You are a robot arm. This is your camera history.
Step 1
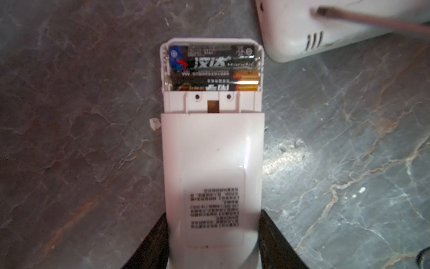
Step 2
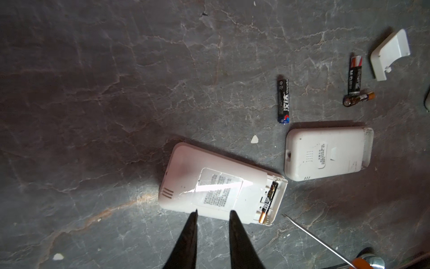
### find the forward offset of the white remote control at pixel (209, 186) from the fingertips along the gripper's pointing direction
About 0.04 meters

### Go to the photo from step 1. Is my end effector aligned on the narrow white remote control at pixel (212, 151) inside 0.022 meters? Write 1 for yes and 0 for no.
0

